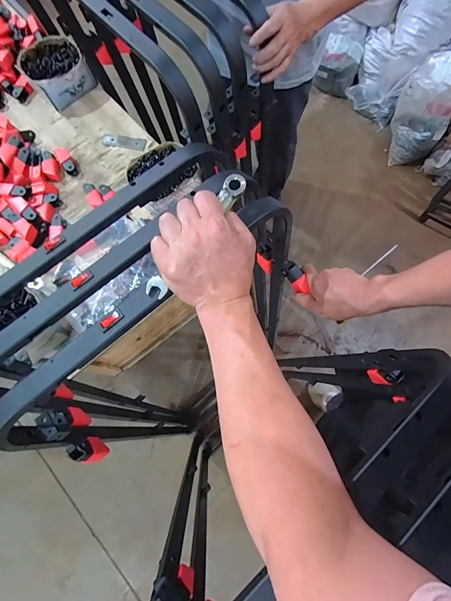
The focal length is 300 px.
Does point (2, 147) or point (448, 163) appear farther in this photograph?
point (448, 163)

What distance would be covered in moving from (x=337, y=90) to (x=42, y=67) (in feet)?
5.550

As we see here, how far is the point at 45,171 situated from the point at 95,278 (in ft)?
1.931

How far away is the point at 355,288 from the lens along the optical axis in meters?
0.491

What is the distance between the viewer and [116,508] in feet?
4.050

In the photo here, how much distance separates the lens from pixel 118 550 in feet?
3.952

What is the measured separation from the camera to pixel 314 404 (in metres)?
1.351

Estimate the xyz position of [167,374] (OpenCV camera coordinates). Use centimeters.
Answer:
(-27.2, 35.2, 142.3)

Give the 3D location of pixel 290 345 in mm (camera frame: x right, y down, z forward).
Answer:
(305, 211, 1412)

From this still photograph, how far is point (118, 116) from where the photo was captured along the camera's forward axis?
854mm

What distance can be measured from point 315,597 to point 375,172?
1.876 m

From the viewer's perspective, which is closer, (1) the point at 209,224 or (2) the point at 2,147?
(1) the point at 209,224

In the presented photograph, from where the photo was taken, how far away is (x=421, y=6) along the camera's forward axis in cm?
148.9

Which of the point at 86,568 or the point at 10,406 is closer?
the point at 10,406

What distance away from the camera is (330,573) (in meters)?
0.194

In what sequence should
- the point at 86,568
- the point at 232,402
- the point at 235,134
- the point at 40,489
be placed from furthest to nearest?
the point at 40,489 → the point at 86,568 → the point at 235,134 → the point at 232,402

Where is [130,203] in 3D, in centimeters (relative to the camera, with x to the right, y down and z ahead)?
(-13.1, -13.4, 41.7)

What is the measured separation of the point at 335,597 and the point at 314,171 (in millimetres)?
1783

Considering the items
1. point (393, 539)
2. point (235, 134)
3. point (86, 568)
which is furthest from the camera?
point (86, 568)

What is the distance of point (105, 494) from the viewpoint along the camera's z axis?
123.2 centimetres

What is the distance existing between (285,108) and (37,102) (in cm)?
75.1

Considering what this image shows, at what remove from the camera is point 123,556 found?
1.205 meters

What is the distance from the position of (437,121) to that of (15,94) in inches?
71.26
